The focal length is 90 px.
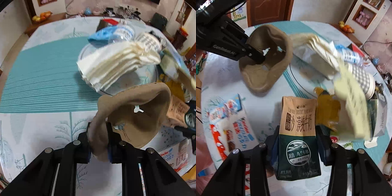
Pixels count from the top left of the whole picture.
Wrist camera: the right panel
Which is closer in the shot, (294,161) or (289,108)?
(294,161)

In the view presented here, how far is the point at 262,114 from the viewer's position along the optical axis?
0.510 feet

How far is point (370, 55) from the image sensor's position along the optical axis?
0.98m

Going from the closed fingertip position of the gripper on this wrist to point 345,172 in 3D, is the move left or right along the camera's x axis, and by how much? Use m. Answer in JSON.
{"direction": "right", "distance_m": 0.028}

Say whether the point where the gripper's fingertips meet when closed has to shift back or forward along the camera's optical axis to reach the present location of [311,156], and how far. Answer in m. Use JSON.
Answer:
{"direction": "back", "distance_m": 0.041}

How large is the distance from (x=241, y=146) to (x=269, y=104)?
0.09 metres

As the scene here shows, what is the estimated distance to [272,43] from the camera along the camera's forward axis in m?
0.14

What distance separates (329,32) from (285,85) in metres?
0.40

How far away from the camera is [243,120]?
145 millimetres

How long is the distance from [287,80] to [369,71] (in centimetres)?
34.9

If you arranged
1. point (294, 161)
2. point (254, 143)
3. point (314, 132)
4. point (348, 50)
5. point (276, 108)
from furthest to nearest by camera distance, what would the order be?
point (348, 50) → point (276, 108) → point (254, 143) → point (314, 132) → point (294, 161)

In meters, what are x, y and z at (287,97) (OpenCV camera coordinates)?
(-0.009, 0.000, 0.124)

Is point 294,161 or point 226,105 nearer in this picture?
point 294,161

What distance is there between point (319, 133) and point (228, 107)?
168 mm

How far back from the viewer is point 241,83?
0.17m

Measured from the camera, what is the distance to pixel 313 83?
199mm

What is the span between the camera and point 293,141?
94 millimetres

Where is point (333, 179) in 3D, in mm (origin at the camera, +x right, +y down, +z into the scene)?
(25, 53, 38)

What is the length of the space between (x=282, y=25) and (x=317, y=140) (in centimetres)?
43.4

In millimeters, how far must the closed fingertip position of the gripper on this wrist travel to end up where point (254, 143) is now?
80

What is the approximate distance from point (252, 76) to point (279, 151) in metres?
0.14

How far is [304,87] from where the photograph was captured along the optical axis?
0.19 metres

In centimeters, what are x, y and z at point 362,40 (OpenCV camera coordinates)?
(105.3, -93.3, 93.3)

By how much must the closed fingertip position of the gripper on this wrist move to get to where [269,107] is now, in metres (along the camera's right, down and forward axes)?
(-0.051, -0.027, 0.037)

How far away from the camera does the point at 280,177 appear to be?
6.8cm

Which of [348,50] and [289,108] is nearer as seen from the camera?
[289,108]

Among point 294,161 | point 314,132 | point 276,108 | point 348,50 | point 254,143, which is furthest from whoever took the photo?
point 348,50
